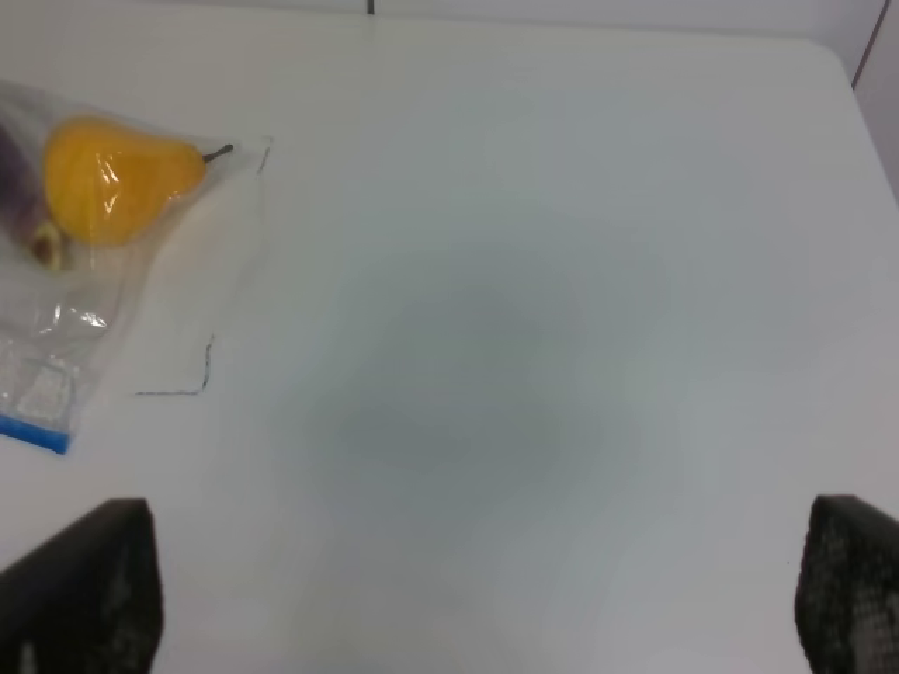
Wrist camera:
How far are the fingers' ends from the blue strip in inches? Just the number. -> 15.2
